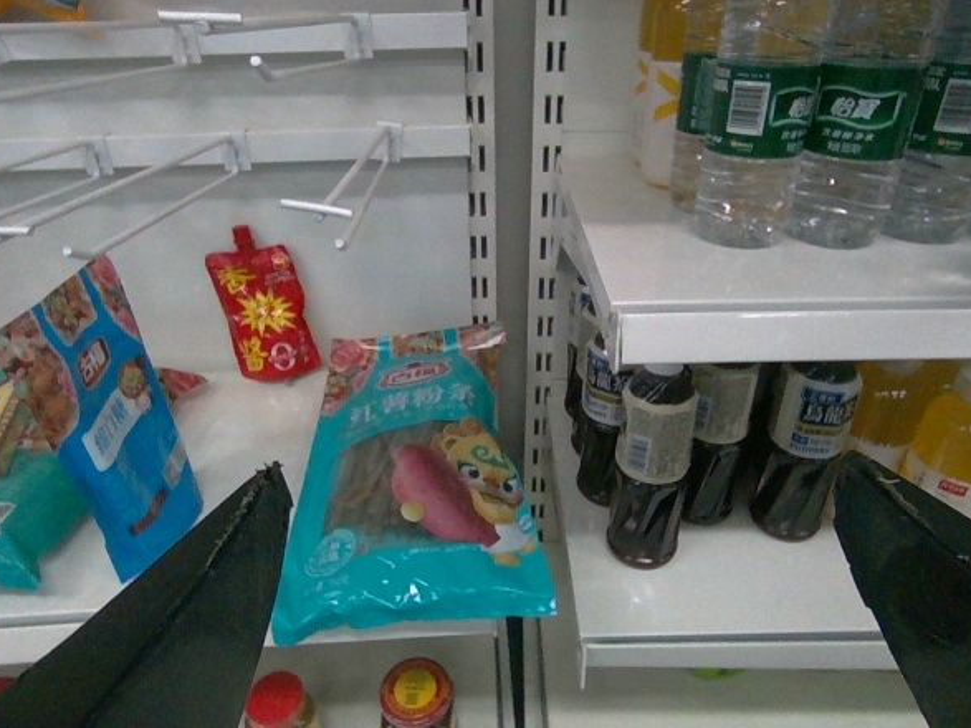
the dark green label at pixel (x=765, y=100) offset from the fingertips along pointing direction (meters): 0.349
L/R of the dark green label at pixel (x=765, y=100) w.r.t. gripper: right
